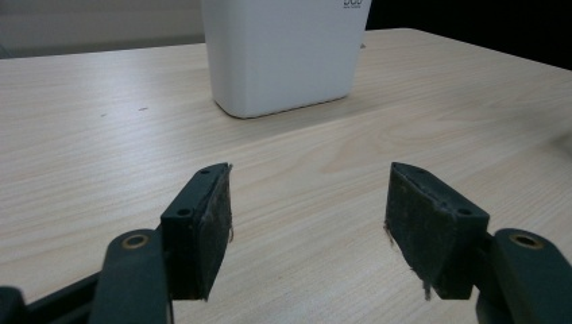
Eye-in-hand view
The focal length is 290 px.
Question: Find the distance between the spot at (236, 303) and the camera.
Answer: 128 millimeters

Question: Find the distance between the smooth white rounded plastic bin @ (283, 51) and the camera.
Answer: 238 millimeters

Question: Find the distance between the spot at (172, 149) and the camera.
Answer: 218 millimeters

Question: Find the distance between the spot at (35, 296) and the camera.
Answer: 119 millimeters

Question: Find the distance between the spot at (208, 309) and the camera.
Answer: 124 millimeters

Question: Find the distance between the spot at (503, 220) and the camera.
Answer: 181 millimeters

